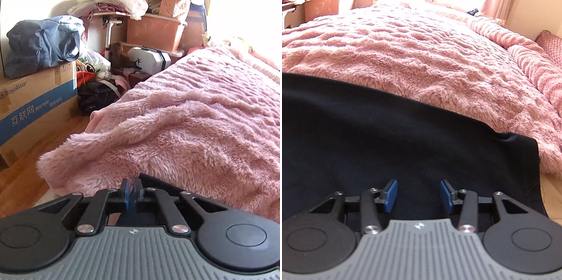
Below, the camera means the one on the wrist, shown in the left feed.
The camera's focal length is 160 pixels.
1. How much farther off is the wooden floor at (25,172) than the spot at pixel (200,160)?
471 mm
2. Give me the depth of the blue bag at (44,45).
567 mm
3. So how far away from us is the cardboard box at (25,114) in this picture?
676 mm
4. How far is the spot at pixel (73,79) from where the picture was taken?
915 mm
5. How far does the camera sit from the spot at pixel (166,277)?
35 mm
